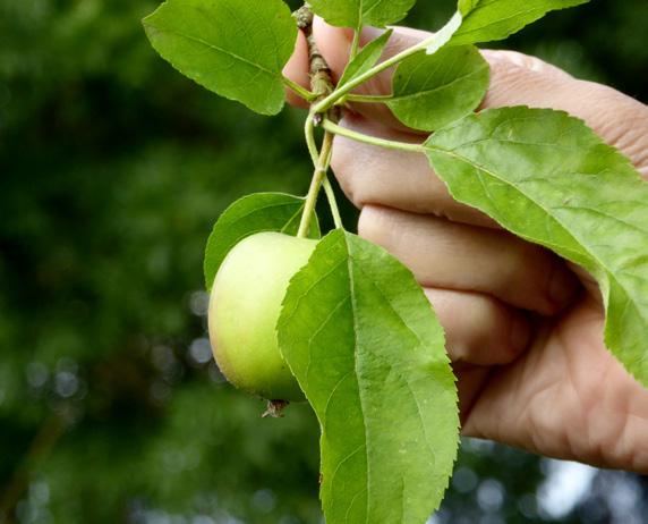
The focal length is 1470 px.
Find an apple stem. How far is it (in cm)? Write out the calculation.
Pixel: (317, 186)
Endpoints: (305, 237), (331, 133)
Size in the image = sqrt((331 - 305)^2 + (237 - 133)^2) = 107 px
True size ≈ 2.4 cm
Depth = focal length * true size / size in the image = 1470 * 2.4 / 107 = 33.0 cm
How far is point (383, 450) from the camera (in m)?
0.300
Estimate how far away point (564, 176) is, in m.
0.318
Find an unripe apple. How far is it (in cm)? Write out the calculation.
Pixel: (255, 313)
Endpoints: (249, 391), (262, 233)
Size in the image = sqrt((262 - 249)^2 + (391 - 233)^2) = 159 px
True size ≈ 3.4 cm
Depth = focal length * true size / size in the image = 1470 * 3.4 / 159 = 31.4 cm
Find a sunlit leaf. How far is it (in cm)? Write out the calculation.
Pixel: (253, 224)
Endpoints: (205, 251), (303, 199)
Size in the image = sqrt((303 - 205)^2 + (251 - 199)^2) = 111 px
True size ≈ 2.6 cm
Depth = focal length * true size / size in the image = 1470 * 2.6 / 111 = 34.4 cm
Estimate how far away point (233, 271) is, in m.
0.317
